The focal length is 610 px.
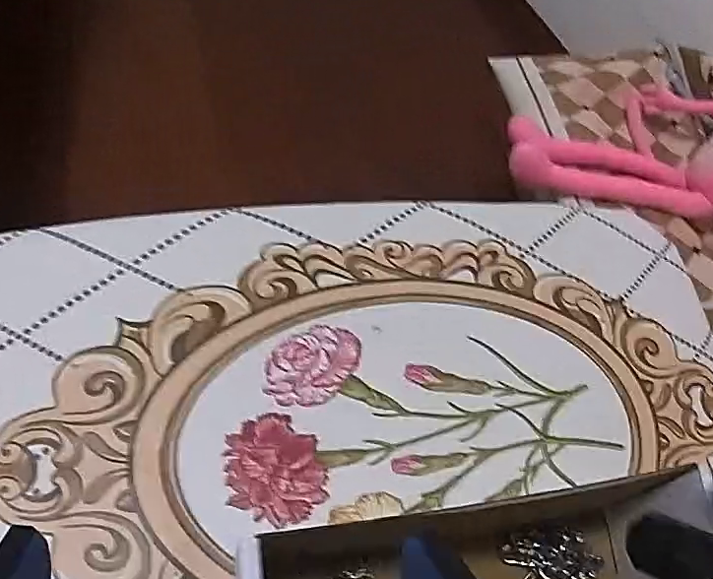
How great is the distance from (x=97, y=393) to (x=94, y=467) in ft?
0.112

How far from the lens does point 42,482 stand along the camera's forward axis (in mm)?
218

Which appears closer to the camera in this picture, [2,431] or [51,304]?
[2,431]

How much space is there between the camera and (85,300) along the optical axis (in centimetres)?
26.8

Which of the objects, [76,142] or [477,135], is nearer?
[76,142]

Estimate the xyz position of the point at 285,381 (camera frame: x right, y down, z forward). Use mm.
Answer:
(-32, 41, 266)

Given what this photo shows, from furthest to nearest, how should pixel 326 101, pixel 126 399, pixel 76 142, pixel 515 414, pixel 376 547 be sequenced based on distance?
pixel 326 101 → pixel 76 142 → pixel 515 414 → pixel 126 399 → pixel 376 547

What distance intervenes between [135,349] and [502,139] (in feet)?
3.216

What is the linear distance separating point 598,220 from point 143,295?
27.7 centimetres

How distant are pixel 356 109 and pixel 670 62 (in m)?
0.562

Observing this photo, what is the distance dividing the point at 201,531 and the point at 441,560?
0.152 metres

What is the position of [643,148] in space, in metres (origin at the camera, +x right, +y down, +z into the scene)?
(0.420, -0.210, 0.788)

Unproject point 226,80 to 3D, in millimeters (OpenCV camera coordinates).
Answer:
(-221, -389, 1050)

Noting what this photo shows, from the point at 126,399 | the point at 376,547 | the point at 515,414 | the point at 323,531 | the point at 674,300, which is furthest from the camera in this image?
the point at 674,300

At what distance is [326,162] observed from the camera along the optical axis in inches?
38.50

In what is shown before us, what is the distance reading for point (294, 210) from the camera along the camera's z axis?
1.054 feet

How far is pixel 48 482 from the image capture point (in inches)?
8.62

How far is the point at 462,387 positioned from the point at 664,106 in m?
0.732

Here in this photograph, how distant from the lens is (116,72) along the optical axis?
40.25 inches

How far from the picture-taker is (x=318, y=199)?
0.932 metres

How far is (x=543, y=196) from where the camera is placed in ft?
2.427

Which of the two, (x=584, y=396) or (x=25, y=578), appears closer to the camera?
(x=25, y=578)

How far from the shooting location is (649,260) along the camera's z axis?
359 mm
